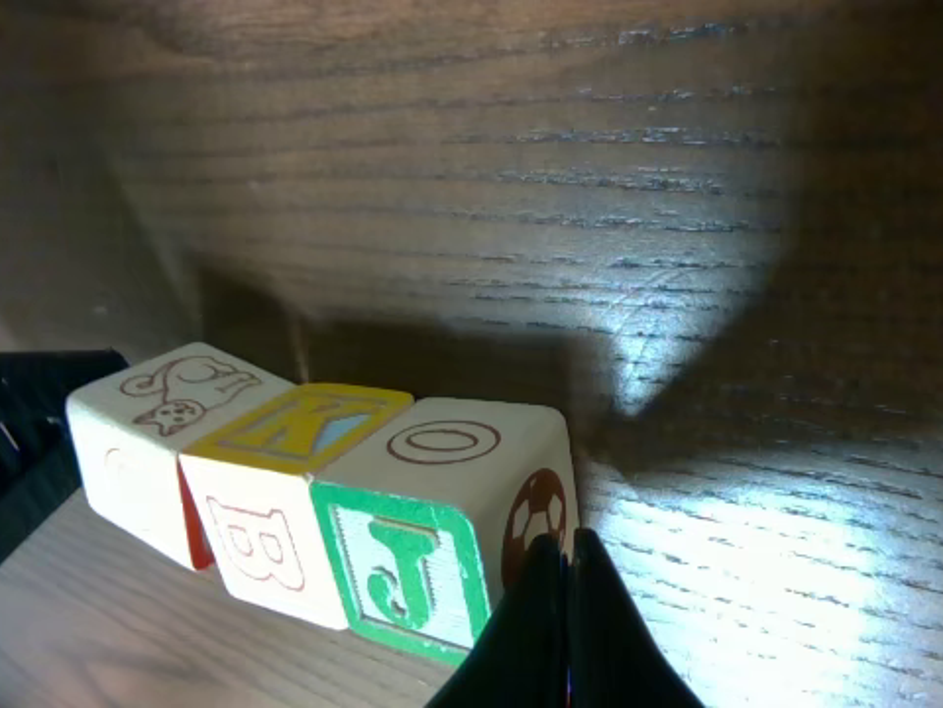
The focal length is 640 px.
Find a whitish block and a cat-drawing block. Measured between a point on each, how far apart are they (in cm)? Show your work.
Whitish block: pixel (142, 412), depth: about 11.5 cm
Cat-drawing block: pixel (252, 465), depth: about 9.6 cm
Difference across the image: about 3.0 cm
Depth difference = 11.5 - 9.6 = 1.9 cm
Distance = sqrt(difference across the image^2 + depth difference^2) = sqrt(3.0^2 + 1.9^2) = 3.6 cm
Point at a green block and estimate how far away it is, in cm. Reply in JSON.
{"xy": [399, 541], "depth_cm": 8.7}
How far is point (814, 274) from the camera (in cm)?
8.1
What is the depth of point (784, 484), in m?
0.09
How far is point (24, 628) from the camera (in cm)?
26.8
